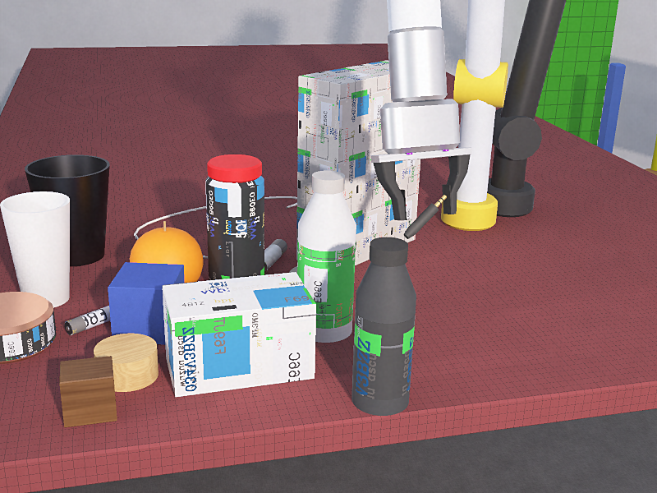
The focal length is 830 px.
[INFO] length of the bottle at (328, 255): 163 millimeters.
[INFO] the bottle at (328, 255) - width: 53 millimeters.
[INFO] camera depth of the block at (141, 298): 763 millimeters.
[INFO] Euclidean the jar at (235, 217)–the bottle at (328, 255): 133 millimeters.
